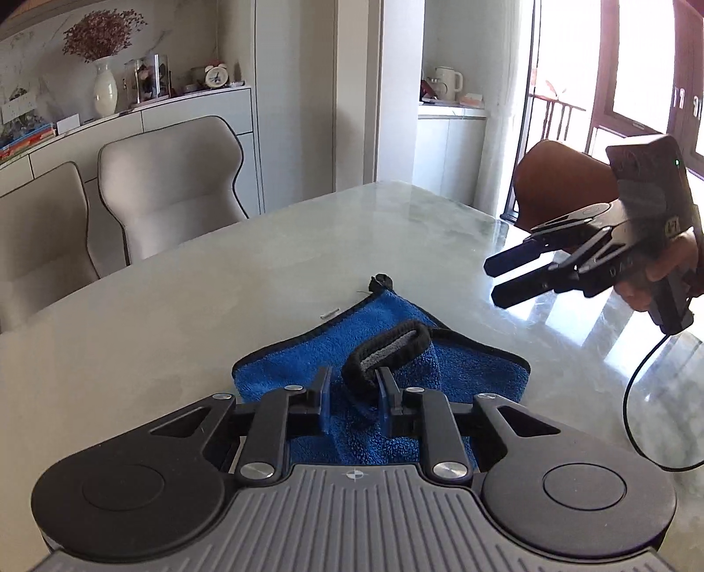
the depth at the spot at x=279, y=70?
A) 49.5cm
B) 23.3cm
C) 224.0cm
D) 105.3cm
D
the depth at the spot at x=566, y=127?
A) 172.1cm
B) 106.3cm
A
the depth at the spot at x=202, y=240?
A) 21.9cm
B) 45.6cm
B
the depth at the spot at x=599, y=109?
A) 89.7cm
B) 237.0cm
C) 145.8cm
C
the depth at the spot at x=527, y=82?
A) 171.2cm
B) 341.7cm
A
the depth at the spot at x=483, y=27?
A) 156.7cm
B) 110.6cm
A
